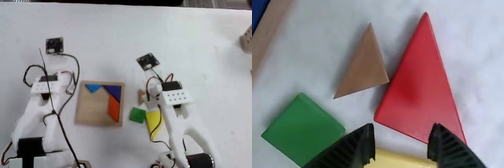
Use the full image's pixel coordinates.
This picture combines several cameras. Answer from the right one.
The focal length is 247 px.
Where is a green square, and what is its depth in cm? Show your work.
Position in the image: (304, 128)
Edges: (286, 155), (323, 108)
Span in pixels = √((323 - 286)² + (155 - 108)²) = 60 px
Physical span ≈ 3.5 cm
Depth = focal length × physical span / span in pixels = 247 × 3.5 / 60 = 14.4 cm
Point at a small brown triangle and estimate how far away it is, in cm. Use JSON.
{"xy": [363, 67], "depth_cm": 13.5}
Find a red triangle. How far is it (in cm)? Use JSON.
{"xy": [419, 89], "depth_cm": 13.9}
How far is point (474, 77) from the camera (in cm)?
14.6
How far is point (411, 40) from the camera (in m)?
0.133
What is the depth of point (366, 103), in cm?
14.8
